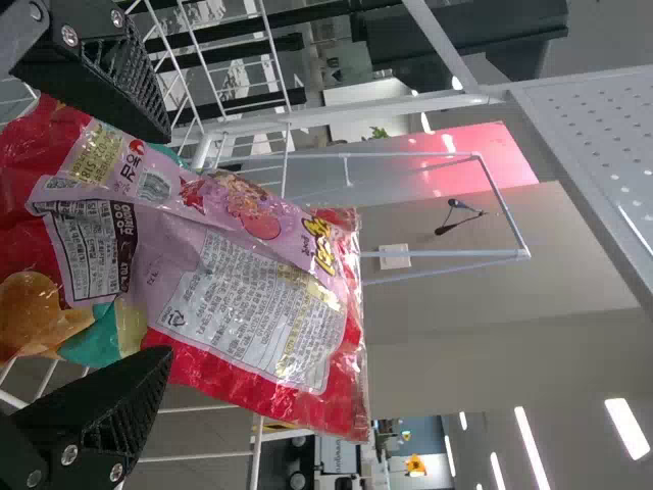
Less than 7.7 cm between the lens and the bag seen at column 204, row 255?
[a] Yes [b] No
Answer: b
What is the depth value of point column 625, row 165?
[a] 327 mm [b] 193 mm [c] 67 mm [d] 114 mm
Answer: a
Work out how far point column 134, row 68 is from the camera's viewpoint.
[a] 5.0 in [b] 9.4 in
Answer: a
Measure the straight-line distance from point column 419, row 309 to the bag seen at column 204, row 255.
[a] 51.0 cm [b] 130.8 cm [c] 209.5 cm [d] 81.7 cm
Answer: b
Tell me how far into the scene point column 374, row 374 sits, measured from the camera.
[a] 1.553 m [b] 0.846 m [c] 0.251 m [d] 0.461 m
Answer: a
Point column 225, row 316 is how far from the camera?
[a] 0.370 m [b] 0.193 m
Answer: b
